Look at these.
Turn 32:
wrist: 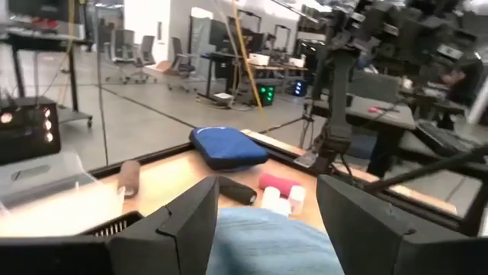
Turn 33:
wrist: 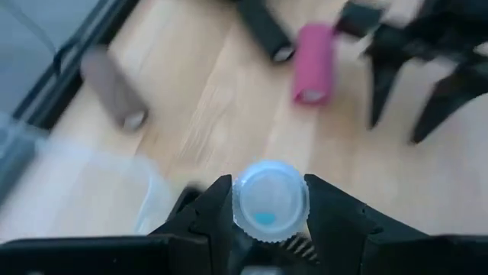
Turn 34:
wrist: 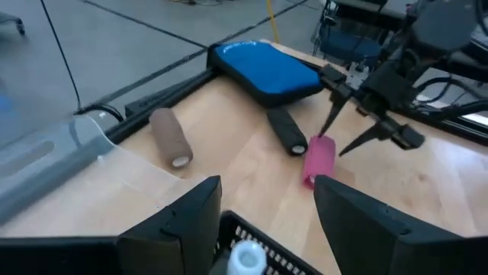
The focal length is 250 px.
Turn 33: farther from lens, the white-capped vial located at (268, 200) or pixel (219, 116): Pixel (219, 116)
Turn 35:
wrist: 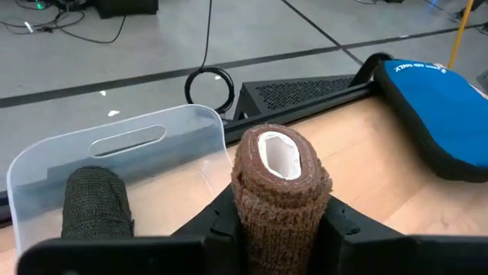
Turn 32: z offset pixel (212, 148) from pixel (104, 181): 0.13 metres
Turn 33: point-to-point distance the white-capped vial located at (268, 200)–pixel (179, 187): 0.18 metres
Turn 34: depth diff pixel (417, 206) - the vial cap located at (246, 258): 0.17 metres
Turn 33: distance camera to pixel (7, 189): 0.26 metres
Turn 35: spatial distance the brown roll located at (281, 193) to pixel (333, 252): 0.02 metres
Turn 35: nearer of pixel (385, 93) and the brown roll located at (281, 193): The brown roll located at (281, 193)
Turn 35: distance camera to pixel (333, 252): 0.06 metres
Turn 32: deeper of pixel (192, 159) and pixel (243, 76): Pixel (243, 76)
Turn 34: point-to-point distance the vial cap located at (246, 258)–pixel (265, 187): 0.15 metres
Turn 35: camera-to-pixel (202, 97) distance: 1.55 metres
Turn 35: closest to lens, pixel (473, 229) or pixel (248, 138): Pixel (248, 138)
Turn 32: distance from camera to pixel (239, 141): 0.76 metres
